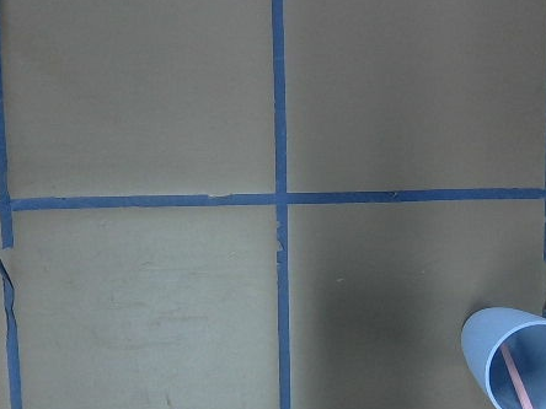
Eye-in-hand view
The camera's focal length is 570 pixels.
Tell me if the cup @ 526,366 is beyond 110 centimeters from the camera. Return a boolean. false
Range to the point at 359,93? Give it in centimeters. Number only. 50.1
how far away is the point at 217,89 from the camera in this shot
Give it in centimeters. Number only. 50.5
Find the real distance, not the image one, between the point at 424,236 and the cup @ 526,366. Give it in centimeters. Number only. 14.3
